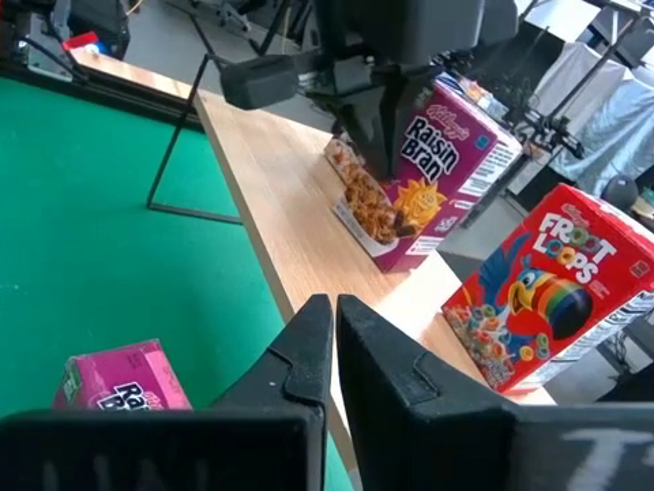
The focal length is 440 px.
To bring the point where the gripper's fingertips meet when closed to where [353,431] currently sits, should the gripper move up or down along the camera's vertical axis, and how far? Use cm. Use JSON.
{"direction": "down", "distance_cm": 1.9}

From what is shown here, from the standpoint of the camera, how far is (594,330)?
25.4 cm

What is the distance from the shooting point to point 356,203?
352mm

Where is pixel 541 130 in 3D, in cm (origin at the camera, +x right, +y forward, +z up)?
(155.1, 328.9, 83.6)

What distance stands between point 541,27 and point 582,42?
1.226 ft

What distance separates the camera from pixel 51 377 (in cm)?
28.7

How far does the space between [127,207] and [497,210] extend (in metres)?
4.575

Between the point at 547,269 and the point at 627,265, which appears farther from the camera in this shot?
the point at 547,269

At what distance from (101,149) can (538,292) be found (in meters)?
0.483

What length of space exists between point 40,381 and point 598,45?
4920mm

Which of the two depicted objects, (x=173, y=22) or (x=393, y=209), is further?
(x=173, y=22)

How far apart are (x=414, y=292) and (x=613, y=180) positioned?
4.042 metres

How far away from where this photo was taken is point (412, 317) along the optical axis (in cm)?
30.5

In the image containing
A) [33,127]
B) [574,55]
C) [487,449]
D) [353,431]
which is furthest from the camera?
[574,55]

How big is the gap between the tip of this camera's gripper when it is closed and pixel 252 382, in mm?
48

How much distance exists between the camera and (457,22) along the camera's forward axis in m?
0.205

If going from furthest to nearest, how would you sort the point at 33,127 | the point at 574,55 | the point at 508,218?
1. the point at 508,218
2. the point at 574,55
3. the point at 33,127

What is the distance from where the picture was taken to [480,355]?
29.8 centimetres

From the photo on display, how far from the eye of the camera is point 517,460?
0.119 feet

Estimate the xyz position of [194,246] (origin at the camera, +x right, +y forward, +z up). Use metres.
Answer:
(-0.144, 0.471, -0.001)

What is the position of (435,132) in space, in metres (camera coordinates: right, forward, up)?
(0.073, 0.305, 0.076)

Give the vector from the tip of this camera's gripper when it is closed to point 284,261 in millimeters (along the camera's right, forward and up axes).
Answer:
(-30, 163, 8)

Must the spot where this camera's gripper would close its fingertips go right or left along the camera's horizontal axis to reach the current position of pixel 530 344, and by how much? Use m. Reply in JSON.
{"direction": "right", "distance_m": 0.119}

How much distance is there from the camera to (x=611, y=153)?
3929 millimetres

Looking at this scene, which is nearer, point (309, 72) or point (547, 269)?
point (309, 72)

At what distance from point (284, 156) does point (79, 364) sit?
26.0 cm

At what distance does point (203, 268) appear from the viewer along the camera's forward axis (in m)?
0.453
